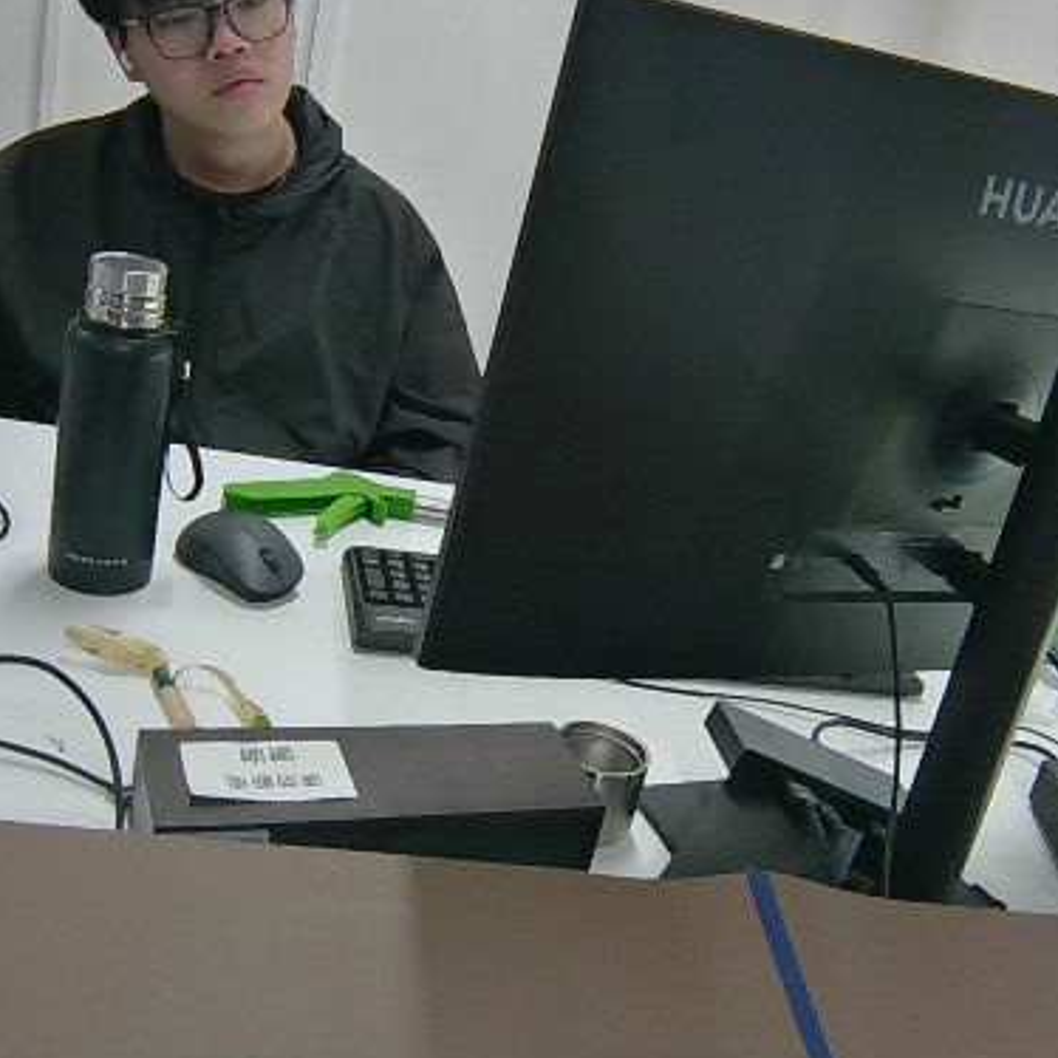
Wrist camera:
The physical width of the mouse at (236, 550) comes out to 0.063 m.
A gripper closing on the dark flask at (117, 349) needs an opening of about 0.066 m.
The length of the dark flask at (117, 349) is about 0.230 m.
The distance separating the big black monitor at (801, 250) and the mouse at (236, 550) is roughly 0.515 m.
